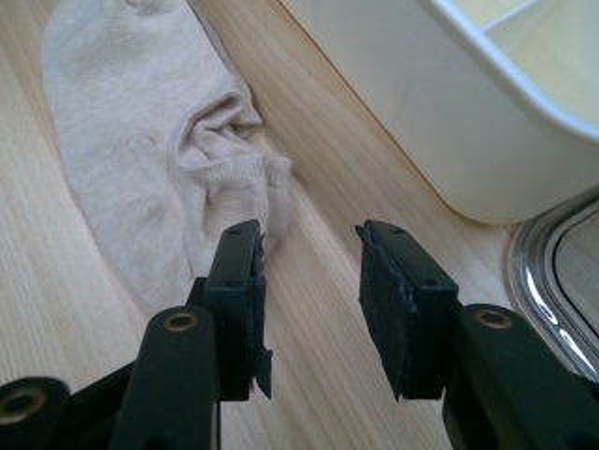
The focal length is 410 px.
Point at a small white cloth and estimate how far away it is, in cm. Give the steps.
Position in the image: (154, 115)
Endpoints: (69, 181), (244, 82)
Size in pixels = sqrt((244 - 69)^2 + (181 - 82)^2) = 201 px
Real size ≈ 9.0 cm
Depth = focal length * real size / size in pixels = 410 * 9.0 / 201 = 18.4 cm
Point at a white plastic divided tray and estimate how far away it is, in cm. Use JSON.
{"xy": [515, 89], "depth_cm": 9.1}
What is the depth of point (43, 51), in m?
0.203
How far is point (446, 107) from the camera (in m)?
0.122
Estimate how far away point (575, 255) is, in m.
0.153
